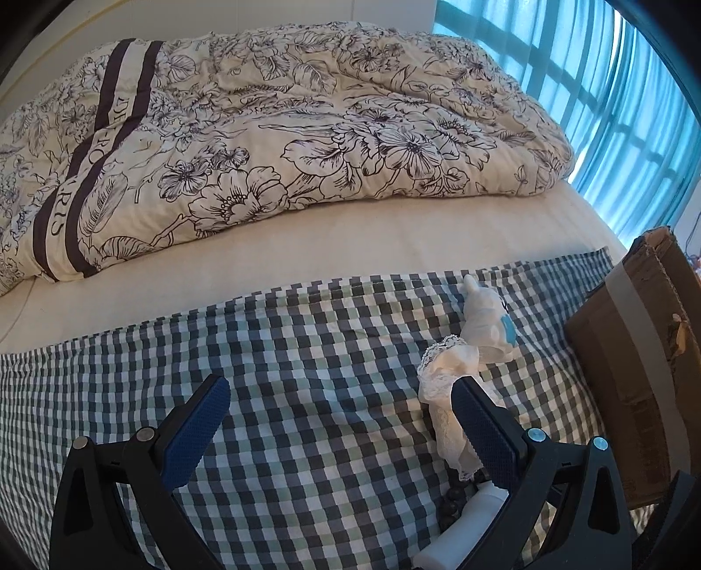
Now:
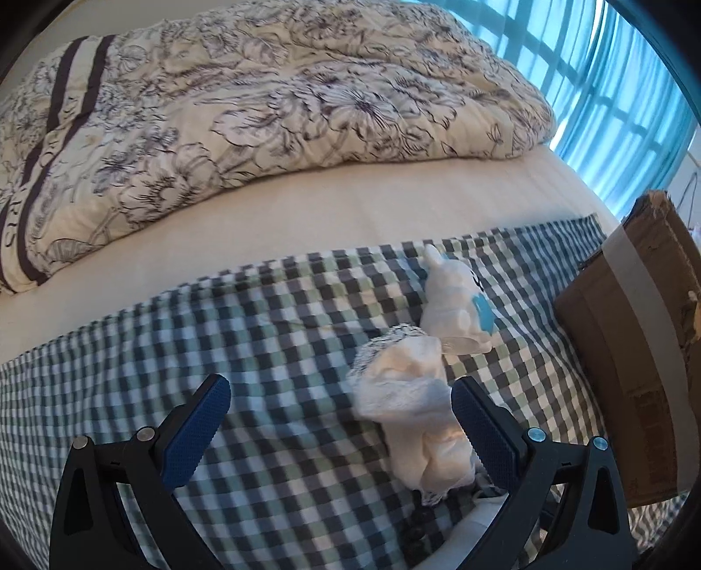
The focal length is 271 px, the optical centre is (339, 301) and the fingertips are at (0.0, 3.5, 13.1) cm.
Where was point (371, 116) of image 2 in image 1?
[419, 157]
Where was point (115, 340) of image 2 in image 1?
[186, 336]
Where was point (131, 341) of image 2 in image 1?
[204, 338]
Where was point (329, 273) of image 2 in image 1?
[388, 293]
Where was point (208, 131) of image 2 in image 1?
[279, 157]
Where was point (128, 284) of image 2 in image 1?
[193, 286]
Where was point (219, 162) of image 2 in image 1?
[288, 187]
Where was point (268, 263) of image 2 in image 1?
[336, 280]
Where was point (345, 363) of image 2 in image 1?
[401, 365]
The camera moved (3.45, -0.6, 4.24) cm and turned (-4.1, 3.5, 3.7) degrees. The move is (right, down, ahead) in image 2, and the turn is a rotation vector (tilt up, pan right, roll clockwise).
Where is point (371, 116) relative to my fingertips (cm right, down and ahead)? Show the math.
Match in image 1: (419, 157)
Lens distortion: too large to triangulate
Estimated depth ~ 23.3 cm
Right of the camera ~ 3.3 cm
Down from the camera ~ -19.3 cm
From the fingertips = (right, down, depth) - fingertips = (3.3, -19.3, 23.3) - (0.0, 3.5, 13.1) = (3.3, -22.8, 10.2) cm
Between the fingers? no
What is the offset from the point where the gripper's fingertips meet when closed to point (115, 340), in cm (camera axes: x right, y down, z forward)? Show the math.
Match in image 1: (186, 336)
Lens distortion: too large to triangulate
Estimated depth ~ 15.9 cm
Right of the camera ~ -17.9 cm
Down from the camera ~ 3.1 cm
From the fingertips = (right, down, depth) - fingertips = (-17.9, 3.1, 15.9) - (0.0, 3.5, 13.1) = (-17.9, -0.4, 2.8) cm
Between the fingers? no
